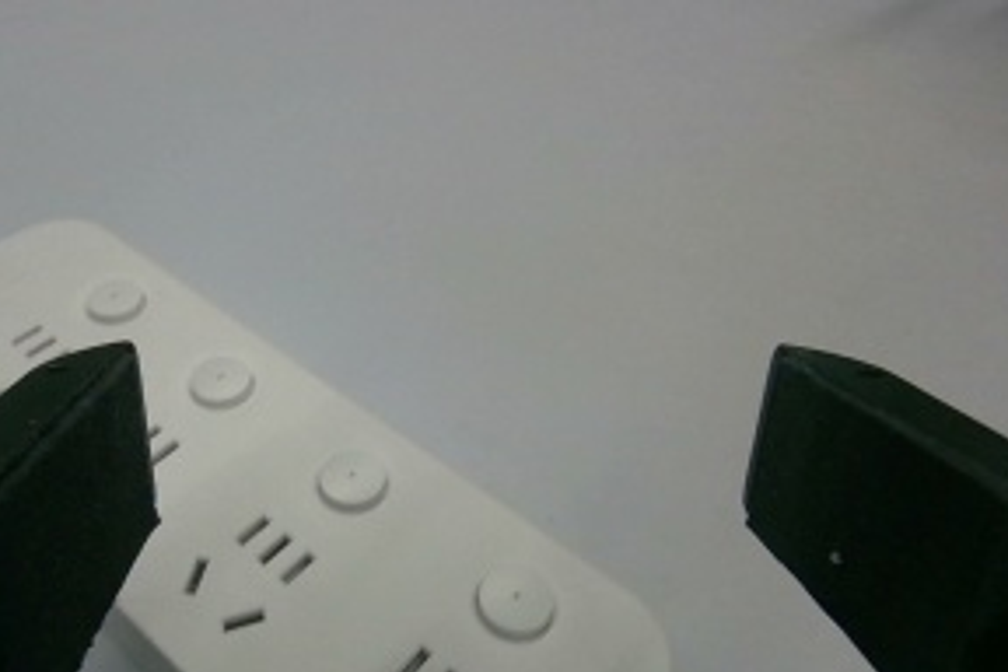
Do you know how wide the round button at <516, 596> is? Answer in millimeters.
15 mm.
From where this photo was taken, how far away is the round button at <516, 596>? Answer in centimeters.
14.5 cm.
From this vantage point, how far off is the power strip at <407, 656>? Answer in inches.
5.5 in.
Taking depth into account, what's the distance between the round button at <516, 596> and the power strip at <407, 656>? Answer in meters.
0.024 m.
